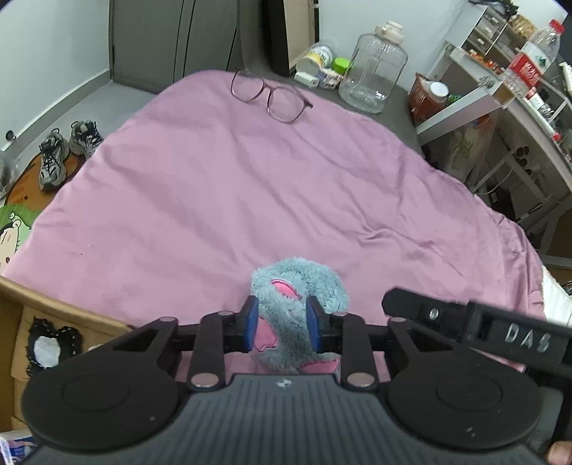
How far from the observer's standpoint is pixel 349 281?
26.7cm

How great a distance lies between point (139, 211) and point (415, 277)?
318 mm

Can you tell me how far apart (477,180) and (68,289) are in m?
1.069

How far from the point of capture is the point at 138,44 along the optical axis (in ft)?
2.795

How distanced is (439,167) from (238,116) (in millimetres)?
752

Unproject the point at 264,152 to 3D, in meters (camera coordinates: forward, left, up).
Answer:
(0.316, 0.023, 0.106)

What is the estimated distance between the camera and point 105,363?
0.056m

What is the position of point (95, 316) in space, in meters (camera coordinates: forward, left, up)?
(0.105, 0.094, -0.039)

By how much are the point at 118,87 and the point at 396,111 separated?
4.274 feet

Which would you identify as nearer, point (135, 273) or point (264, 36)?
point (135, 273)

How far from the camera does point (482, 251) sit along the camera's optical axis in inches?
13.75

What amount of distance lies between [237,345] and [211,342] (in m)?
0.021

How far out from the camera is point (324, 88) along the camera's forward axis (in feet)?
1.807

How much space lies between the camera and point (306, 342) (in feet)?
0.544

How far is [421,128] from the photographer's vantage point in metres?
0.588

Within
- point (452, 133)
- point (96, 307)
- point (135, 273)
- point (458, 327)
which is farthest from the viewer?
point (452, 133)

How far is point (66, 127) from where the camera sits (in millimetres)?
805

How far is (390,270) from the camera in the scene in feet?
0.945

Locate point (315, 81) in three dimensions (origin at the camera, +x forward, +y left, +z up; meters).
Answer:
(0.533, -0.073, 0.362)

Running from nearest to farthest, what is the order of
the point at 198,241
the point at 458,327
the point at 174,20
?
the point at 458,327, the point at 198,241, the point at 174,20

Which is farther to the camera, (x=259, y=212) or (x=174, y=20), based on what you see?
(x=174, y=20)

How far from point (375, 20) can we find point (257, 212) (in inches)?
31.85
